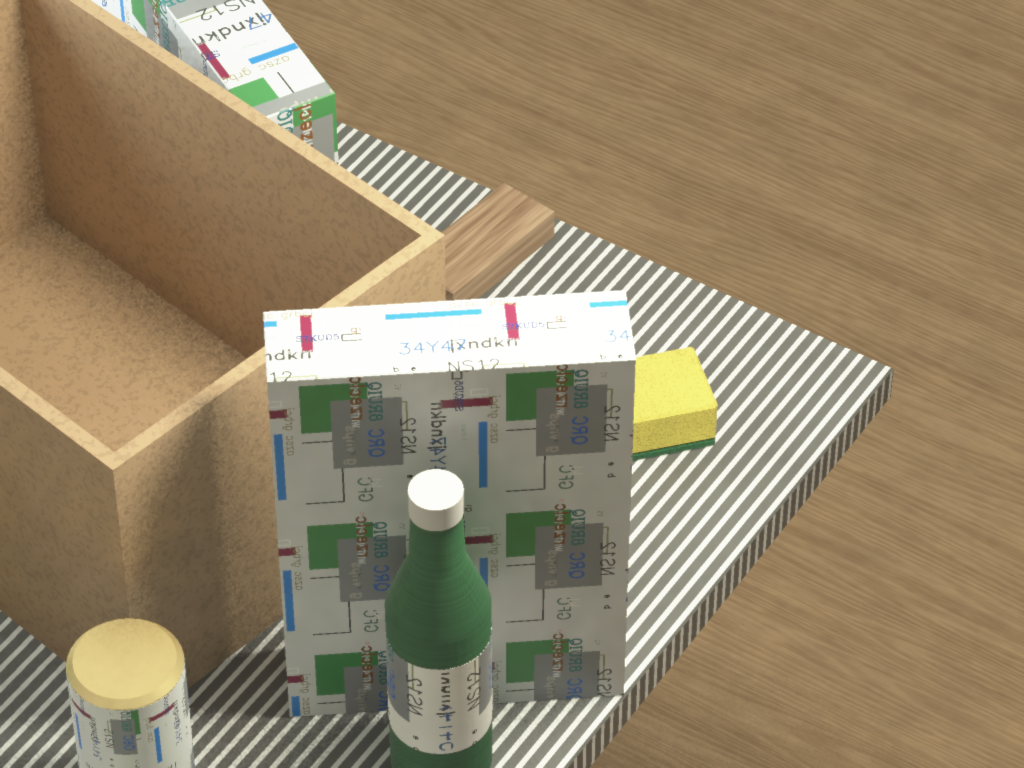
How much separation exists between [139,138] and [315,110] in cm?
13.2

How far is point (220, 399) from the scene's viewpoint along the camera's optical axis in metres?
2.03

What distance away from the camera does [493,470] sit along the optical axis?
2.01 metres

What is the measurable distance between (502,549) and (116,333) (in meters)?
0.42

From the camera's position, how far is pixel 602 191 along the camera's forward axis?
374.6cm

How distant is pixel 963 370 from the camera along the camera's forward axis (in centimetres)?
356.5

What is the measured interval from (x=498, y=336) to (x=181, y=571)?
25.9 cm

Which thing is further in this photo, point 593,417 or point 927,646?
point 927,646

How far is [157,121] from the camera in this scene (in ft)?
7.46

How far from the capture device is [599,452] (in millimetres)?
2009

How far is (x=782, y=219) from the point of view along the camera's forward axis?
12.194ft

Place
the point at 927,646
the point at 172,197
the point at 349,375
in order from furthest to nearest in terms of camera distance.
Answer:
the point at 927,646
the point at 172,197
the point at 349,375

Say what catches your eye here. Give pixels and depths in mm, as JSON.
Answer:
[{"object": "block", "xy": [493, 241], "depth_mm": 2402}]

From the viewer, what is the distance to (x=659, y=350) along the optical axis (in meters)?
2.37

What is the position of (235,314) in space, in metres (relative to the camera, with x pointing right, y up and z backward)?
(-0.178, 0.045, -2.336)

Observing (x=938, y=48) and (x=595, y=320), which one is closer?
(x=595, y=320)

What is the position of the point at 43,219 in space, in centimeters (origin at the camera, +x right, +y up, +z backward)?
(-31.6, 11.1, -244.8)

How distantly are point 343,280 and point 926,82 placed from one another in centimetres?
175.9
